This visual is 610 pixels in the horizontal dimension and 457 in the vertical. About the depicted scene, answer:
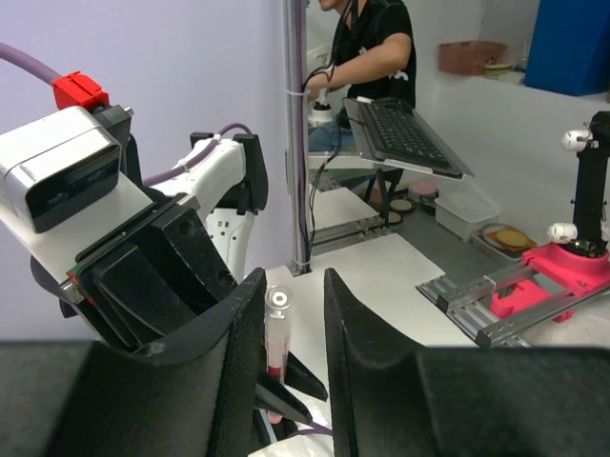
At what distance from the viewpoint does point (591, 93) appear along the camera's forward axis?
74.10 inches

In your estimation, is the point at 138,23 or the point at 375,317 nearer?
the point at 375,317

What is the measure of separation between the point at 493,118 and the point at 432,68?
541 millimetres

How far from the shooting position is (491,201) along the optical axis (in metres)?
2.458

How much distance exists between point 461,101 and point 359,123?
2.060 m

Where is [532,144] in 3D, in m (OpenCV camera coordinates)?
(1.273, -0.502, 2.114)

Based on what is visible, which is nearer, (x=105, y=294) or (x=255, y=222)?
(x=105, y=294)

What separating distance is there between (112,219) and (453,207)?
259.9cm

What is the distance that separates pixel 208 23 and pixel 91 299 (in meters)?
0.562

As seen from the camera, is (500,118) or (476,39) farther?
(476,39)

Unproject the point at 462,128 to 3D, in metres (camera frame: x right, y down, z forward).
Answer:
(1.029, -0.701, 2.503)

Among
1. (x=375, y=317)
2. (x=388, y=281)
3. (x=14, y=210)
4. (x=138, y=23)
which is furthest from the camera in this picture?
(x=388, y=281)

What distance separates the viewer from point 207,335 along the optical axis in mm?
82

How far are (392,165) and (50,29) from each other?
1.746 ft

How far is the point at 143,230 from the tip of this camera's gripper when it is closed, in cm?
8.6

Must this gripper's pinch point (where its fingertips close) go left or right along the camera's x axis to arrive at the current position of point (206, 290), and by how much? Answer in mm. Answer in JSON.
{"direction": "left", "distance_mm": 46}

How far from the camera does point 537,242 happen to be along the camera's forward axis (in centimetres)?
224.1

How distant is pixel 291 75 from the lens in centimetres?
66.7

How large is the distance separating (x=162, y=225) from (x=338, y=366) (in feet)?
0.443

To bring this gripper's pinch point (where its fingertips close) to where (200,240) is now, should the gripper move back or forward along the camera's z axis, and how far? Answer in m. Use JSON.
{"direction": "forward", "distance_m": 0.048}

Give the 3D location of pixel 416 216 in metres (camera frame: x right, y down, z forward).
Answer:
(0.781, -0.109, 2.736)

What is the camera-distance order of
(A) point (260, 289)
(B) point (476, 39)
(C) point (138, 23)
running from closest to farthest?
(A) point (260, 289) < (C) point (138, 23) < (B) point (476, 39)

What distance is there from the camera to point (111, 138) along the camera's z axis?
15.5 cm

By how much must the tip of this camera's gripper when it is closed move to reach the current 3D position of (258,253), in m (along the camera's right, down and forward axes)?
(-0.112, 0.027, 0.712)

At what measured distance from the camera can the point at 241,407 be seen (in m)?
0.091

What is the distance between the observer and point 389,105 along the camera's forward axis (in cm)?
87.1

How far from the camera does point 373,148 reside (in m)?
0.609
